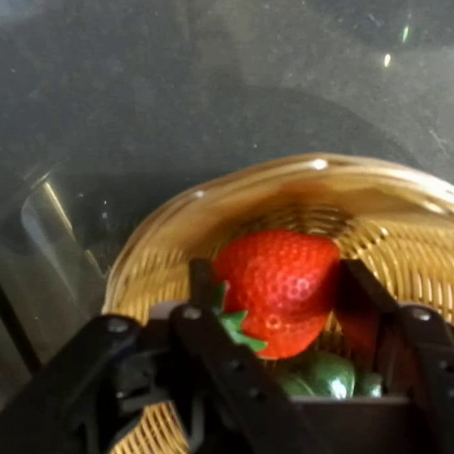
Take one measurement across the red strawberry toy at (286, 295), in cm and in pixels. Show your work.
True size ≈ 3.6 cm
Edge pixels: (227, 288), (333, 302)
Apparent size = √((333 − 227)² + (302 − 288)²) = 107 px
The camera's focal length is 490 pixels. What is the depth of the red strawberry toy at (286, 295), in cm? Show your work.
Depth = focal length × true size ÷ apparent size = 490 × 3.6 ÷ 107 = 16.5 cm
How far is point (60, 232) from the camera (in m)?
0.230
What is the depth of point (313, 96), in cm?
17.8
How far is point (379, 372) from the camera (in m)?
0.135
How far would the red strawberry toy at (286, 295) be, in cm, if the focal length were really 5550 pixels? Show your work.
Depth = focal length × true size ÷ apparent size = 5550 × 3.6 ÷ 107 = 186.7 cm
